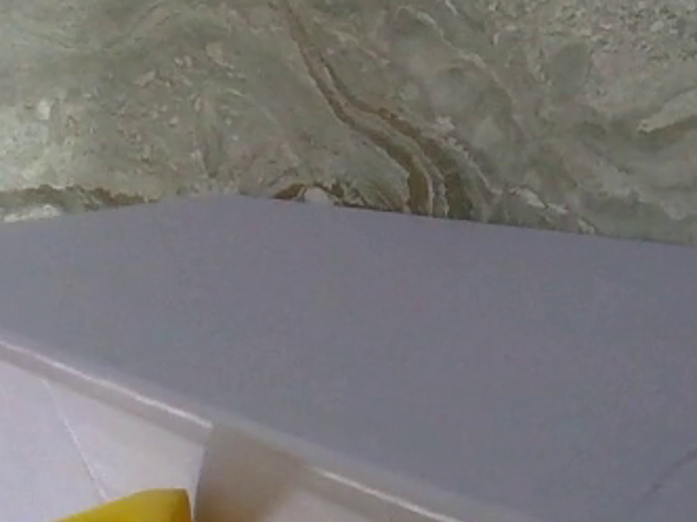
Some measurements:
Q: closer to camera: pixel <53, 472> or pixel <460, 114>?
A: Pixel <53, 472>
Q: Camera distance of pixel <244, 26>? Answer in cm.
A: About 28.2 centimetres
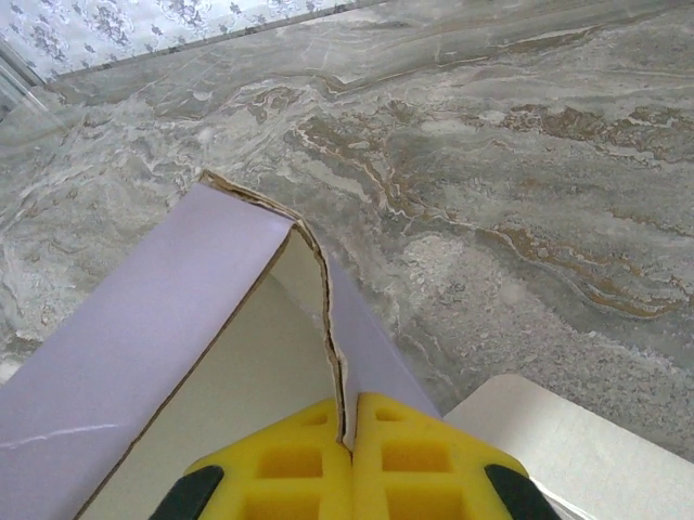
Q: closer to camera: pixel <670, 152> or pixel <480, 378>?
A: Pixel <480, 378>
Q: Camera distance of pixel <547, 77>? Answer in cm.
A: About 29.1 centimetres
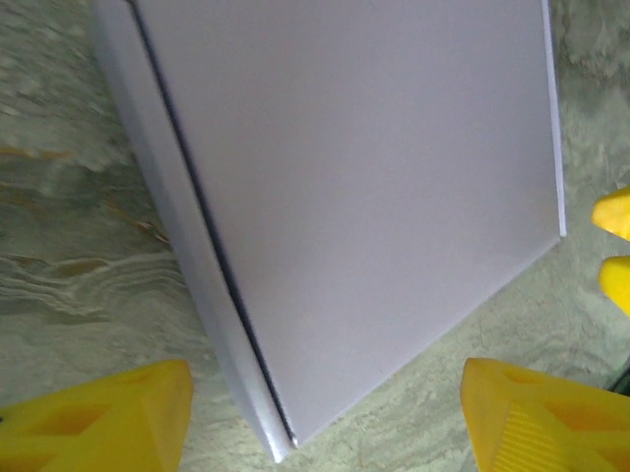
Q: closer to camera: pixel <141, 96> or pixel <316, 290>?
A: Pixel <141, 96>
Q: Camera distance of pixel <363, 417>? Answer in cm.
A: About 20.4 centimetres
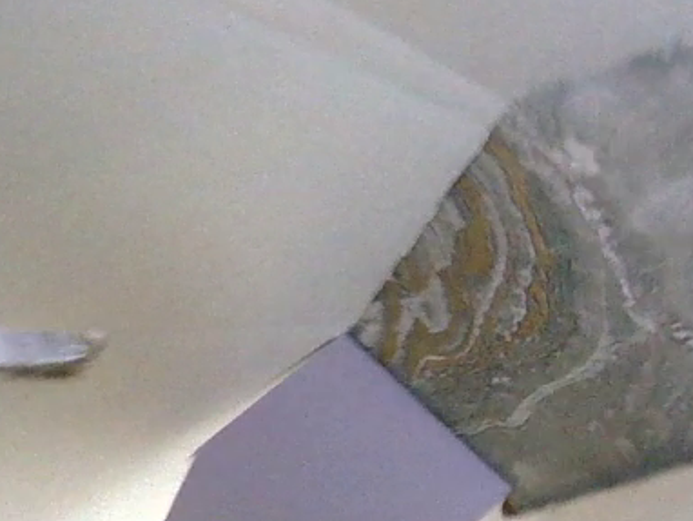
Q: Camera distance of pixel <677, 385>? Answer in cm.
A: About 10.0 centimetres
